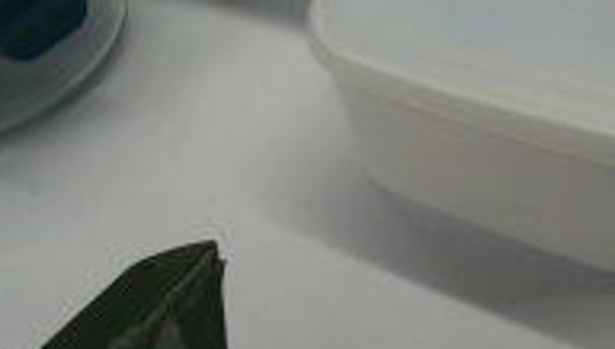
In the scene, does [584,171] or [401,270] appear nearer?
[584,171]

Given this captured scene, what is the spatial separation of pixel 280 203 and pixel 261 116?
0.046 m

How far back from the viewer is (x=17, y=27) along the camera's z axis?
261 millimetres

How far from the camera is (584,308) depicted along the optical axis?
0.608ft

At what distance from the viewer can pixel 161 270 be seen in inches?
3.57

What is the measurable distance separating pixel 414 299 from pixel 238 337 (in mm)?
54

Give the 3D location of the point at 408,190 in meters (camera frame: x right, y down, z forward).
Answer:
(0.032, 0.005, 0.215)

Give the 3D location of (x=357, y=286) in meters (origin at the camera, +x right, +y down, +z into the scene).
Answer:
(0.016, 0.034, 0.212)

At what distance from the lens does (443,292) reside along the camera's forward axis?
7.96 inches

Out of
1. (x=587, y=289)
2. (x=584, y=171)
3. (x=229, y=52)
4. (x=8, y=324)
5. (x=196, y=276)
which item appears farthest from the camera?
(x=229, y=52)

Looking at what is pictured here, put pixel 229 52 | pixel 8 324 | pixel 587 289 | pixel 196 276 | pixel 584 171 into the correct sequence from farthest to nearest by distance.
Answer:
pixel 229 52 → pixel 8 324 → pixel 587 289 → pixel 584 171 → pixel 196 276

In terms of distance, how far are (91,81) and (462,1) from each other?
18.7cm

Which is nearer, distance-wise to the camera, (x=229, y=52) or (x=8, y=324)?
(x=8, y=324)

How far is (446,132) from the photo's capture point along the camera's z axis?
179 millimetres

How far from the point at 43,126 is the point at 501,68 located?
0.678 feet

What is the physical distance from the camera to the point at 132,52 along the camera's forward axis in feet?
1.073

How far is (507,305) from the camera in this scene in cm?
19.3

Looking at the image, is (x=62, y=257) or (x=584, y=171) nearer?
(x=584, y=171)

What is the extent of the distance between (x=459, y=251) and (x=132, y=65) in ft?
0.578

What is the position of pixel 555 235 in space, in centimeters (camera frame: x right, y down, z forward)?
(7.0, 1.7, 18.7)

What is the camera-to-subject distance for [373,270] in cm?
21.5

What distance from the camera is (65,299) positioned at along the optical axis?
0.789 ft
